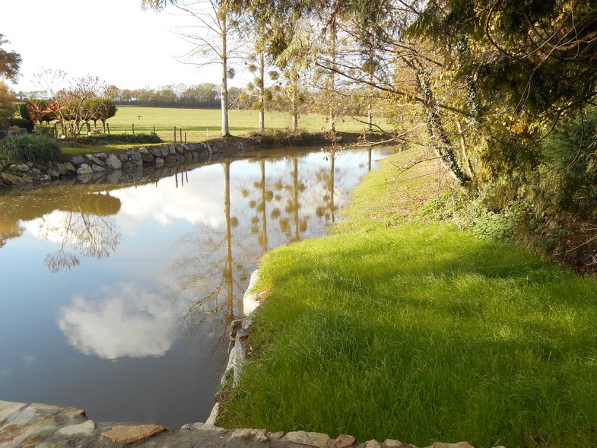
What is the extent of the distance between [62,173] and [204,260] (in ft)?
43.4

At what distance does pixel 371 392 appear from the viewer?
128 inches

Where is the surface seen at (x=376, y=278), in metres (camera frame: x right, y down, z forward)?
(0.93, 0.64, 5.68)

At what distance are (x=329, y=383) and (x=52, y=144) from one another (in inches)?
748

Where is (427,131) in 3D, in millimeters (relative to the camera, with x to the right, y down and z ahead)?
(2275, -1629, 8288)

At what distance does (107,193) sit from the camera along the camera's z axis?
1626 centimetres

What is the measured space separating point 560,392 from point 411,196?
8.75 metres

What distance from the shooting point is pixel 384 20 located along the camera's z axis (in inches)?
231

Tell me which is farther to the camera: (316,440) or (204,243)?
(204,243)

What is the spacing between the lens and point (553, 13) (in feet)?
12.4

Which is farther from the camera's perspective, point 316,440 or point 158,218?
point 158,218

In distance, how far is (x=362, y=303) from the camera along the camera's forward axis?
4.84m

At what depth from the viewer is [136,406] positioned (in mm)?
4501

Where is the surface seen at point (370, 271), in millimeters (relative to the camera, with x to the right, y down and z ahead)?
(901, 592, 5906)

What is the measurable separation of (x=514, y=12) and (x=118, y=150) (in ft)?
72.3

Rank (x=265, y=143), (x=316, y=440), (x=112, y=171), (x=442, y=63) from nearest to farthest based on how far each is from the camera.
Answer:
1. (x=316, y=440)
2. (x=442, y=63)
3. (x=112, y=171)
4. (x=265, y=143)

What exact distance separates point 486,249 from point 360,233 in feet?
8.48

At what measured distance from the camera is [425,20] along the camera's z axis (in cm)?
395

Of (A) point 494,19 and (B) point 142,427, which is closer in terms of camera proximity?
(B) point 142,427

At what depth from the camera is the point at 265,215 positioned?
12.8 metres

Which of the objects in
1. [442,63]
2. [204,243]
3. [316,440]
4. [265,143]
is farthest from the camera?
[265,143]

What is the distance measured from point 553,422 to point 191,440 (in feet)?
7.06

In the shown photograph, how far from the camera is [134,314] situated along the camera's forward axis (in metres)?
6.58
